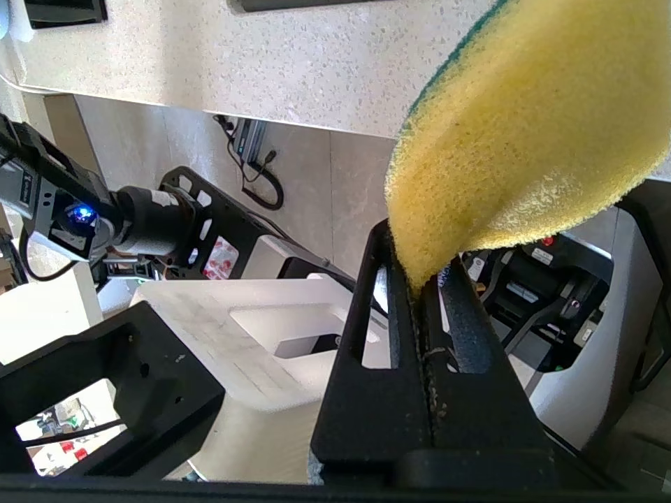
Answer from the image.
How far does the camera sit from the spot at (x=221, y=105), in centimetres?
50.7cm
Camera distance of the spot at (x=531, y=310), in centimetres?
94.9cm
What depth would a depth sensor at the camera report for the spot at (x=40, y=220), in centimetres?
49.0cm
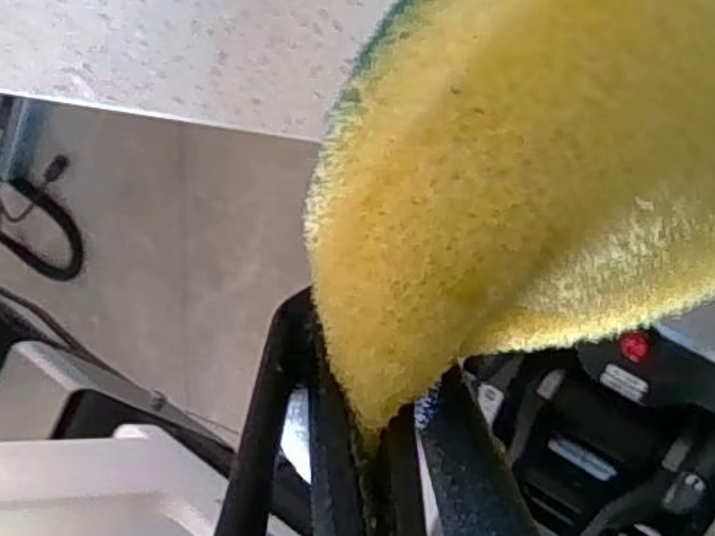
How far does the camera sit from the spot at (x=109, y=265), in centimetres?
172.9cm
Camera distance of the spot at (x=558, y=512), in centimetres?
96.9cm
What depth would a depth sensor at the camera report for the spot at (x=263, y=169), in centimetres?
148.2cm
